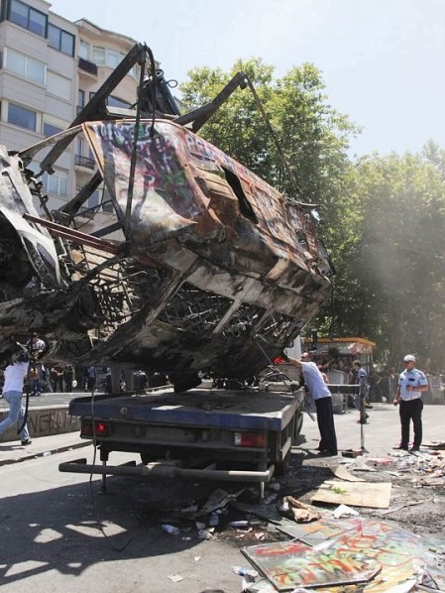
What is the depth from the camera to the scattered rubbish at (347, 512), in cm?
562.3
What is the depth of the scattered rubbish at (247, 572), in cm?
407.0
